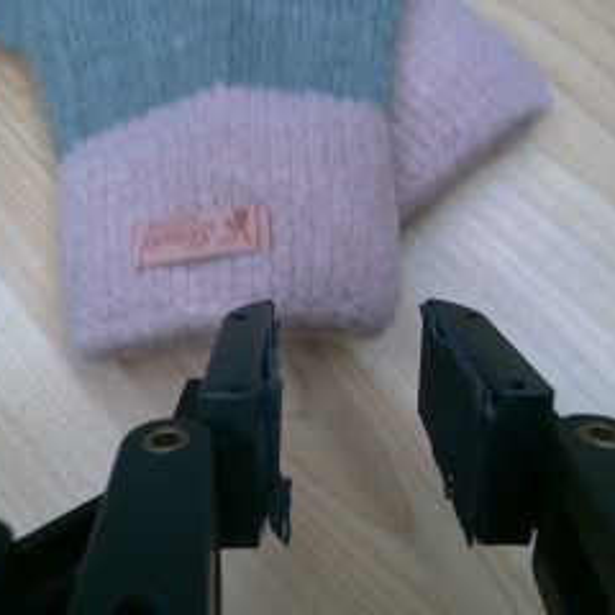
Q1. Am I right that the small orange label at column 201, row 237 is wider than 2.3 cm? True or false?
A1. false

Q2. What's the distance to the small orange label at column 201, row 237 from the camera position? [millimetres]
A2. approx. 131 mm

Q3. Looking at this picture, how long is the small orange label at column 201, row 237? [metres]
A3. approx. 0.033 m

